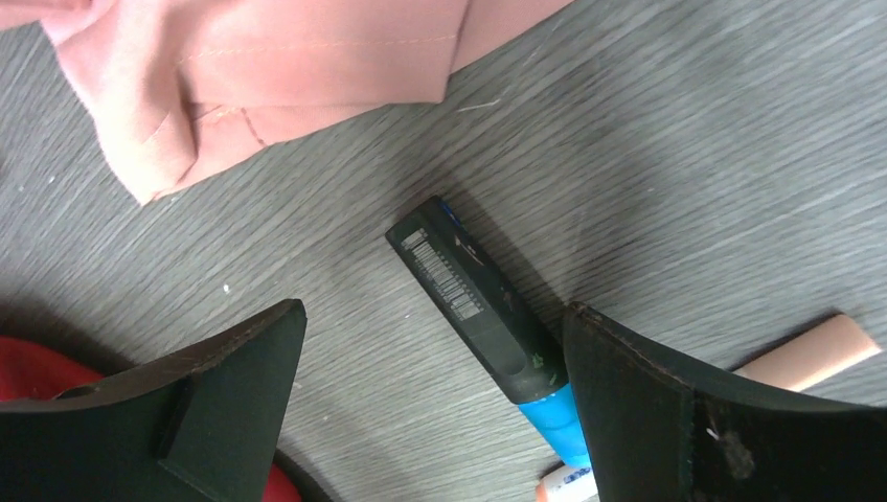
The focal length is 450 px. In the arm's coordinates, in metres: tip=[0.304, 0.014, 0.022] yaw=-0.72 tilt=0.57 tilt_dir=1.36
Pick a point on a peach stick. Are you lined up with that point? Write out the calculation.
Peach stick: pixel (811, 354)
Going straight down, the gripper lands at: (440, 294)
Error right in the image ≈ 0.111 m
Error up in the image ≈ -0.001 m
Image right, in the arm's axes = (cos(yaw), sin(yaw)) = (cos(-0.72), sin(-0.72)) = (0.752, -0.659)
Image up, in the arm's axes = (-sin(yaw), cos(yaw)) = (0.659, 0.752)
Move = error right × image right + error up × image up = 0.111 × (0.752, -0.659) + (-0.001) × (0.659, 0.752) = (0.083, -0.074) m
New position = tip + move = (0.304, 0.014) + (0.083, -0.074) = (0.387, -0.060) m
Length of the move = √(0.083² + (-0.074)²) = 0.111 m
Lined up (within 0.02 m)? 0.111 ≥ 0.02, so no
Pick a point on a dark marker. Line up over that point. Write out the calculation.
Dark marker: pixel (471, 298)
Going straight down, the gripper lands at: (440, 294)
Error right in the image ≈ 0.016 m
Error up in the image ≈ 0.010 m
Image right, in the arm's axes = (cos(yaw), sin(yaw)) = (cos(-0.72), sin(-0.72)) = (0.752, -0.659)
Image up, in the arm's axes = (-sin(yaw), cos(yaw)) = (0.659, 0.752)
Move = error right × image right + error up × image up = 0.016 × (0.752, -0.659) + 0.010 × (0.659, 0.752) = (0.019, -0.003) m
New position = tip + move = (0.304, 0.014) + (0.019, -0.003) = (0.323, 0.011) m
Length of the move = √(0.019² + (-0.003)²) = 0.019 m
Lined up already (within 0.02 m)? 0.019 < 0.02, so yes
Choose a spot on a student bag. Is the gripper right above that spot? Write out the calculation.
Student bag: pixel (26, 371)
Going straight down, the gripper lands at: (440, 294)
Error right in the image ≈ -0.181 m
Error up in the image ≈ -0.048 m
Image right, in the arm's axes = (cos(yaw), sin(yaw)) = (cos(-0.72), sin(-0.72)) = (0.752, -0.659)
Image up, in the arm's axes = (-sin(yaw), cos(yaw)) = (0.659, 0.752)
Move = error right × image right + error up × image up = -0.181 × (0.752, -0.659) + (-0.048) × (0.659, 0.752) = (-0.168, 0.083) m
New position = tip + move = (0.304, 0.014) + (-0.168, 0.083) = (0.136, 0.097) m
Length of the move = √((-0.168)² + 0.083²) = 0.187 m
Lined up (within 0.02 m)? 0.187 ≥ 0.02, so no
